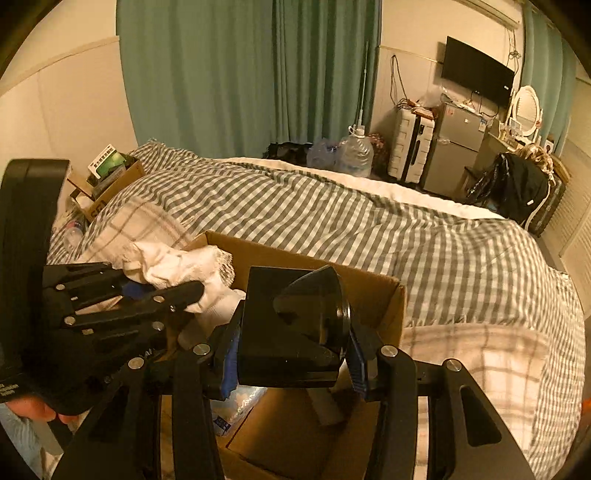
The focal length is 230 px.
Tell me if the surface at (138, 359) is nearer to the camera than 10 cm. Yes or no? Yes
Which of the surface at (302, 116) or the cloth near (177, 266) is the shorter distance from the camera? The cloth near (177, 266)
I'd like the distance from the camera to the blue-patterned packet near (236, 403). 16.7 cm
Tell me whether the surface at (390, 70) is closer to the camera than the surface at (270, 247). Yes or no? No
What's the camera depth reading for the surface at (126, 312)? 9.9 cm
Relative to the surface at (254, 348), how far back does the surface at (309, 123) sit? 193.4 cm
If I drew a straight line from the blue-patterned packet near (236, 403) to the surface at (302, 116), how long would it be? 230.8 cm
